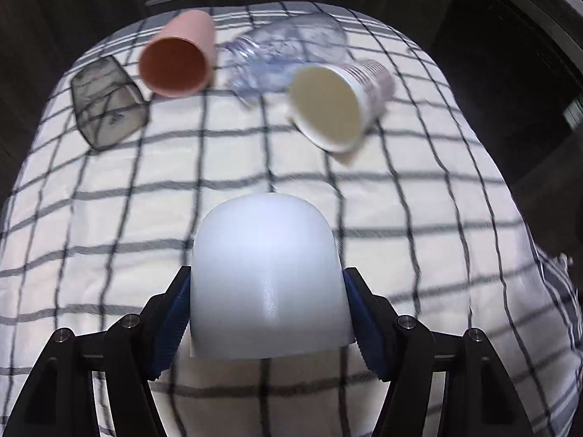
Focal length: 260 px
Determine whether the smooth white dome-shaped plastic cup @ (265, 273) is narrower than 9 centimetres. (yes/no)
Yes.
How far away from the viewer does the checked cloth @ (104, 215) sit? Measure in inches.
7.0 inches.
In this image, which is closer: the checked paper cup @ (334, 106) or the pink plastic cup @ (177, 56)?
The checked paper cup.
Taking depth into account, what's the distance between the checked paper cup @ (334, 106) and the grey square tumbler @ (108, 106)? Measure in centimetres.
23.5 centimetres.
